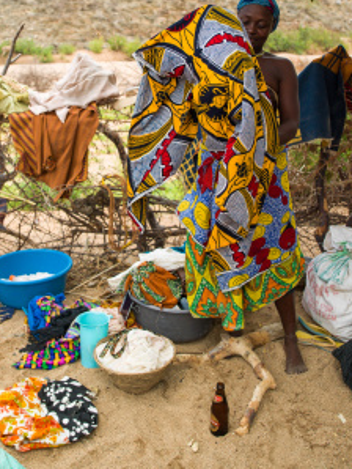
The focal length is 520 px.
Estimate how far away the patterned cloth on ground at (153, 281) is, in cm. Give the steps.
Edges: (129, 273), (179, 299)
True size ~ 32.5 cm
Size in the image = sqrt((179 - 129)**2 + (299 - 273)**2) = 56 px
Depth = focal length * true size / size in the image = 520 * 32.5 / 56 = 301.8 cm
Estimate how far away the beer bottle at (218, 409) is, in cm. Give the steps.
Edges: (220, 381), (218, 436)
True size ~ 24.3 cm
Size in the image = sqrt((220 - 218)**2 + (436 - 381)**2) = 55 px
Depth = focal length * true size / size in the image = 520 * 24.3 / 55 = 229.7 cm
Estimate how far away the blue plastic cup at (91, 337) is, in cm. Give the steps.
Edges: (92, 311), (92, 368)
True size ~ 31.1 cm
Size in the image = 368 - 311 = 57 px
Depth = focal length * true size / size in the image = 520 * 31.1 / 57 = 283.7 cm
